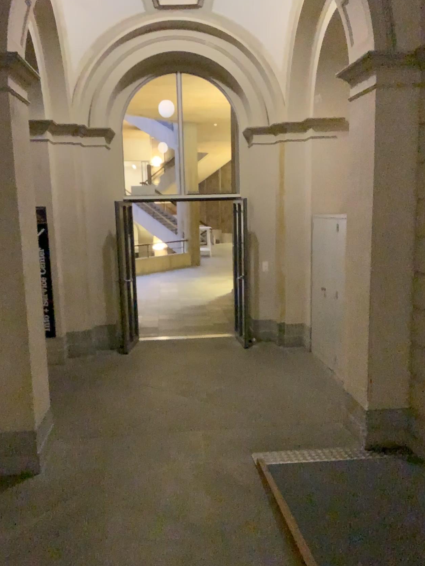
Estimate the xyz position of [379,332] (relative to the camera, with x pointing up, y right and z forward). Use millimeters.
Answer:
(-397, 1344, 4378)

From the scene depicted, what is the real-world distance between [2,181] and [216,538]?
112 inches

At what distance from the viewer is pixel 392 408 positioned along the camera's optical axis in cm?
448

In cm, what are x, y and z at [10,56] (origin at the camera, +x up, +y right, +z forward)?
(161, -144, 388)

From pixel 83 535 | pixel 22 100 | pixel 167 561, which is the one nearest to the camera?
pixel 167 561

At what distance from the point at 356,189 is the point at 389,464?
7.08 ft

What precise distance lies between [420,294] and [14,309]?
314cm

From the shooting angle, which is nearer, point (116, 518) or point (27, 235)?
point (116, 518)

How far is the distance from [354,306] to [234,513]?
76.3 inches

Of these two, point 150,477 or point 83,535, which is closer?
point 83,535

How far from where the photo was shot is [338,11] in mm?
4482

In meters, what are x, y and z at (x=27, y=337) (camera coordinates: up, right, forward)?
(-0.41, -1.41, 4.13)

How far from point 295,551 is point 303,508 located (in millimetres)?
556

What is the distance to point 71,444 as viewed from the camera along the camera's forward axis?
4.66m

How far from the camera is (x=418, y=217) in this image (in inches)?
168

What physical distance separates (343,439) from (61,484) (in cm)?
233

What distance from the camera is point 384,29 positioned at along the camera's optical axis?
4081mm

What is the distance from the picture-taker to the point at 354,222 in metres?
4.45

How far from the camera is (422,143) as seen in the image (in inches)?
161

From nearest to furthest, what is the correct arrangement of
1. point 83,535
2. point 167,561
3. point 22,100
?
point 167,561 < point 83,535 < point 22,100

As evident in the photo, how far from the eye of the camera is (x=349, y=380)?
4.83 meters

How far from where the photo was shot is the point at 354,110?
4320 mm

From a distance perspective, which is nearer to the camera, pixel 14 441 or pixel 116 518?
pixel 116 518
